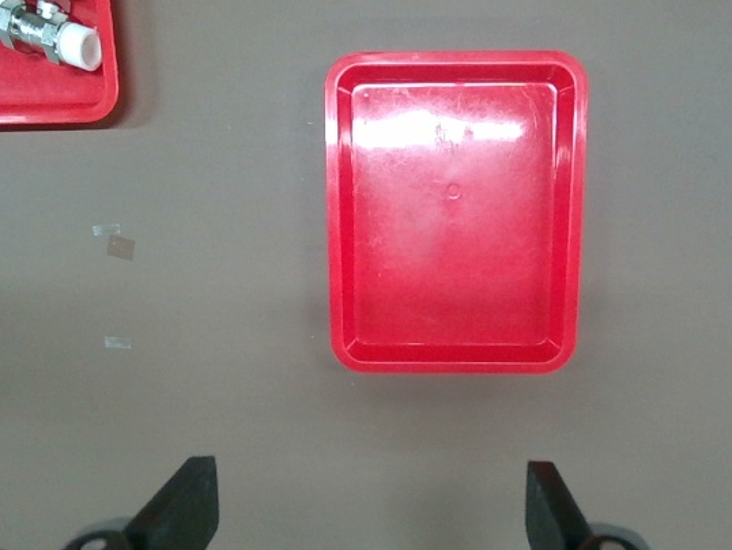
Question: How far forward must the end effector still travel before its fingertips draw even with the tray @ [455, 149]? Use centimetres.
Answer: approx. 41.6 cm

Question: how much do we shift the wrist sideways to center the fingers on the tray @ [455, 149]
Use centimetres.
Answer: 6.1 cm to the right

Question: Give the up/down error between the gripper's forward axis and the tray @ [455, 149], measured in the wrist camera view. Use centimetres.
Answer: 15.2 cm up

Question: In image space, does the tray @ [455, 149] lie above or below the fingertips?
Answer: above

